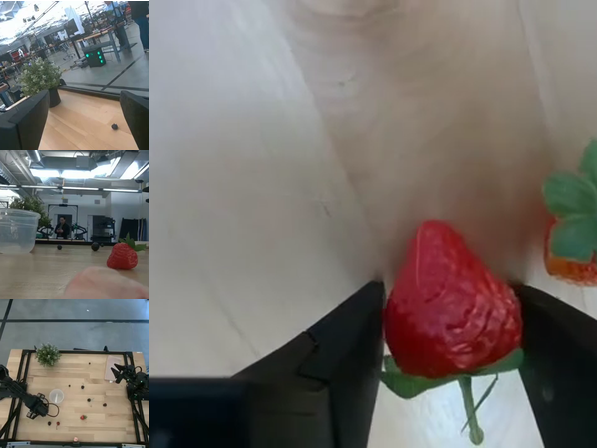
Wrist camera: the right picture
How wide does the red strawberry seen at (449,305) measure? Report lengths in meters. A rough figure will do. About 0.03 meters, judging by the image.
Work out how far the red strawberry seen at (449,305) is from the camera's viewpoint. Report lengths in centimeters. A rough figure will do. 8 centimeters from the camera.
